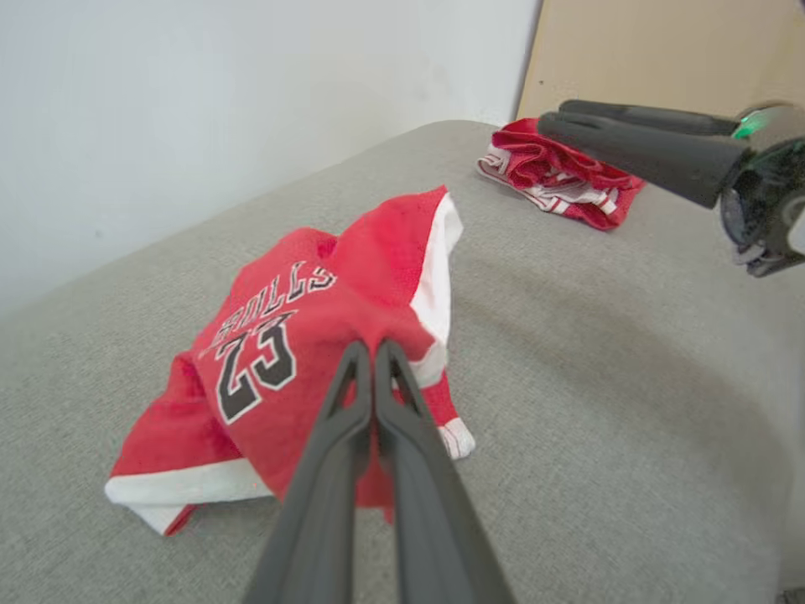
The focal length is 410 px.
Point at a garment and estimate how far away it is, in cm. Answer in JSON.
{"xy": [574, 187], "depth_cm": 38.3}
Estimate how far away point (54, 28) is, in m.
0.425
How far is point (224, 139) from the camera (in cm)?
63.7
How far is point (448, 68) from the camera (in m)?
0.975
